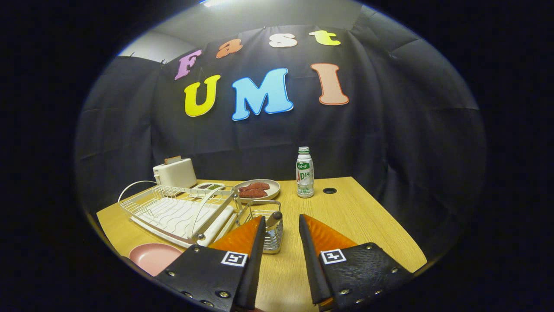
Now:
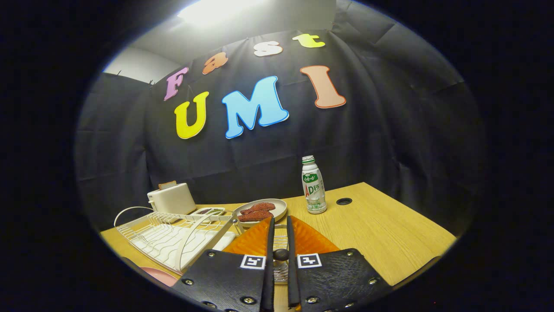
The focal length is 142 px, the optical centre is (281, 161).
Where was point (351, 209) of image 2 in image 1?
[333, 198]
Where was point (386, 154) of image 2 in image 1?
[377, 154]
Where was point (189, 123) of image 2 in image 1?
[198, 102]
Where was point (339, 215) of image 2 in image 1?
[322, 202]
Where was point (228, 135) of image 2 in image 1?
[235, 117]
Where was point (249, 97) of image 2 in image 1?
[259, 85]
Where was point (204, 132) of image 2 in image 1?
[212, 112]
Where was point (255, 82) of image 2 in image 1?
[266, 72]
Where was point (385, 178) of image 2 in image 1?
[372, 177]
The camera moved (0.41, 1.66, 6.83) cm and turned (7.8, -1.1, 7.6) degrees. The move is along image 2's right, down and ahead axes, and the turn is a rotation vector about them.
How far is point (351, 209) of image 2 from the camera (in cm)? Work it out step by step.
Match in image 1: (333, 198)
Lens distortion: too large to triangulate
Estimated depth: about 36.8 cm
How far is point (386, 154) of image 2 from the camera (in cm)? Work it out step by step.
Match in image 1: (377, 154)
Lens distortion: too large to triangulate
Estimated depth: about 56.5 cm
